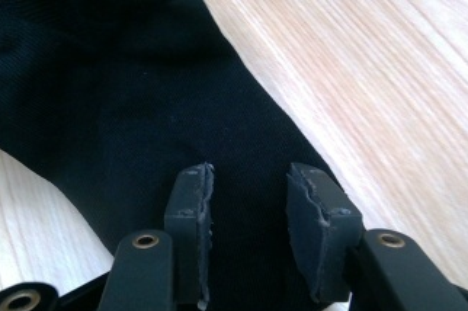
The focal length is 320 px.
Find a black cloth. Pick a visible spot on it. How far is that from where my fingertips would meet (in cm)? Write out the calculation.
Where the fingertips would meet: pixel (248, 192), depth ≈ 11.2 cm
Black cloth: pixel (106, 87), depth ≈ 12.3 cm
Forward = object depth - fingertip depth = 12.3 - 11.2 = 1.1 cm
Right of the fingertips ≈ -5.4 cm
Down from the fingertips ≈ -4.0 cm
Straight-line distance = √(forward² + right² + down²) = √(1.1² + (-5.4)² + (-4.0)²) = 6.8 cm
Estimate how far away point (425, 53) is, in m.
0.14
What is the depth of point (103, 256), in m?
0.11
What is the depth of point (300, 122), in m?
0.13
